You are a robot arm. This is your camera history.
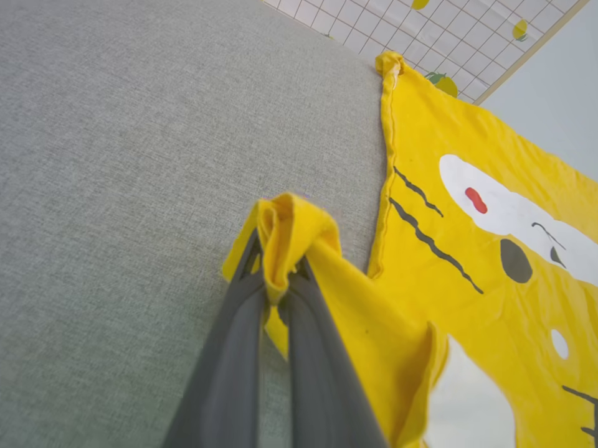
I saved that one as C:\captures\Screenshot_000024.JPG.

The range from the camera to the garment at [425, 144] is 270 mm.
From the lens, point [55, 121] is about 139 mm away.
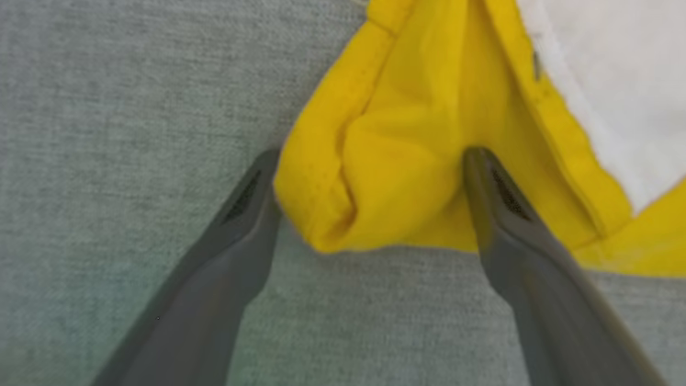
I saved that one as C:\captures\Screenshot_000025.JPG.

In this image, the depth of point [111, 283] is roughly 97 mm.
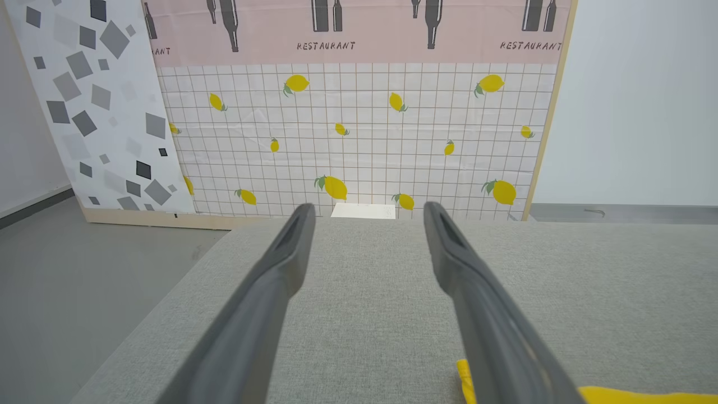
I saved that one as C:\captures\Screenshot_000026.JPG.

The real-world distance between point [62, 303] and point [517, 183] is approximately 1500 mm.
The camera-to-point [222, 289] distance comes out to 328 mm.
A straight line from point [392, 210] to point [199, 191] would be 723 mm long.
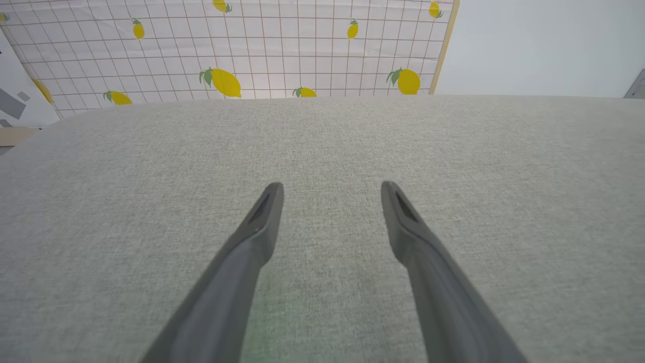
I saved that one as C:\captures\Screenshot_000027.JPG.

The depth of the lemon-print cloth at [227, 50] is 691 mm.
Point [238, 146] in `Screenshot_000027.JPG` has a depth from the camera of 201 mm.
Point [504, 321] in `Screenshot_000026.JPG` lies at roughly 59 mm from the camera.
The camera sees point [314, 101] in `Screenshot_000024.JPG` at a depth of 238 mm.
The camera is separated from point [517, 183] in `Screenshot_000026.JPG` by 921 mm.
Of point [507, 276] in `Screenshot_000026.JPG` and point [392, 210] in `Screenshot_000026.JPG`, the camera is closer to point [507, 276] in `Screenshot_000026.JPG`.
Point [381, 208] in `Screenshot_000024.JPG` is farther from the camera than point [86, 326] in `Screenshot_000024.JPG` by 90 mm.
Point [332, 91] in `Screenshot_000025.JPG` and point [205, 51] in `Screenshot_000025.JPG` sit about 28 mm from each other.
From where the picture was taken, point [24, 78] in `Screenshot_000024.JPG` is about 144 mm away.
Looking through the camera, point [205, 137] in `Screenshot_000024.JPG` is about 173 mm away.
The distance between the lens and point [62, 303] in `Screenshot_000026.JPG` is 782 mm.
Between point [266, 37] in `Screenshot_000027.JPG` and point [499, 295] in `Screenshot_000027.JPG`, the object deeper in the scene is point [266, 37] in `Screenshot_000027.JPG`.
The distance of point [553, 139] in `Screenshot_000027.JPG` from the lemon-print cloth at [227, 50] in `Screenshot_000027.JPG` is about 746 mm.
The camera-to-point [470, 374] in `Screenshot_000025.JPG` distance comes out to 106 mm.
